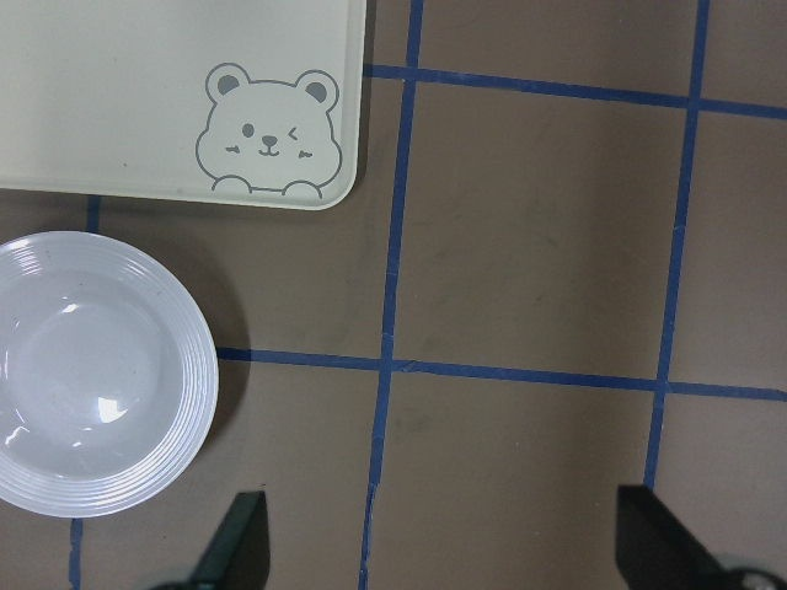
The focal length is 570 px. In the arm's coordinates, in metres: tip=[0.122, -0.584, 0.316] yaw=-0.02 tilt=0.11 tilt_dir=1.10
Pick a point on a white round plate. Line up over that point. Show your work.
White round plate: at (111, 368)
Going straight down, the gripper lands at: (393, 359)
Offset right in the image ≈ -0.230 m
Offset up in the image ≈ 0.001 m
Image right, in the arm's axes = (cos(yaw), sin(yaw)) = (cos(-0.02), sin(-0.02)) = (1.000, -0.020)
Image up, in the arm's axes = (-sin(yaw), cos(yaw)) = (0.020, 1.000)
Move = offset right * image right + offset up * image up = -0.230 * (1.000, -0.020) + 0.001 * (0.020, 1.000) = (-0.230, 0.006) m
New position = tip + move = (0.122, -0.584) + (-0.230, 0.006) = (-0.108, -0.578) m
Length of the move = sqrt((-0.230)^2 + 0.006^2) = 0.230 m
Lined up to begin with (within 0.02 m)? 0.230 >= 0.02, so no
